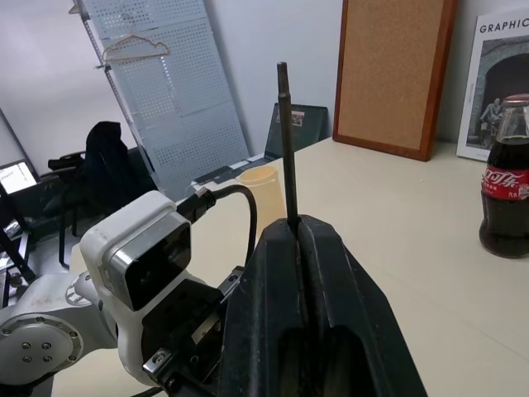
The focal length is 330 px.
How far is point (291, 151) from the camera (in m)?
0.097
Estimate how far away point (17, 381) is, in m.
0.218
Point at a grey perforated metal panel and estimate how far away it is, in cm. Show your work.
Pixel: (164, 92)
Endpoints: (123, 101), (223, 71)
Size in pixels = √((223 − 123)² + (101 − 71)²) = 104 px
Real size ≈ 44.4 cm
Depth = focal length × real size ÷ size in pixels = 330 × 44.4 ÷ 104 = 140.9 cm
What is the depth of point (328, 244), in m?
0.075
